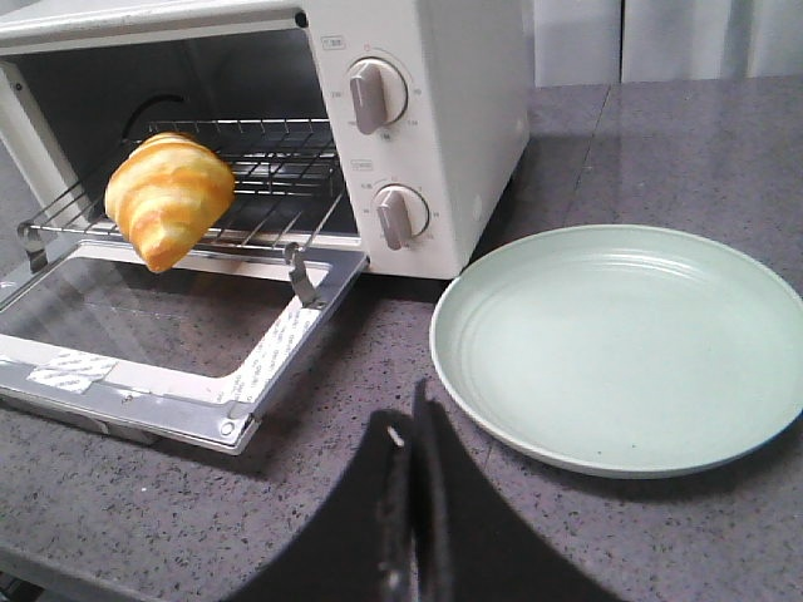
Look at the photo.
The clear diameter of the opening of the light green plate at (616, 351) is 0.19 m.
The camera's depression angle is 37°.
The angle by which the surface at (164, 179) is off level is 28°.
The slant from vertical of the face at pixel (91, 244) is 78°.
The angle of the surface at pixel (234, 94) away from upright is 1°.
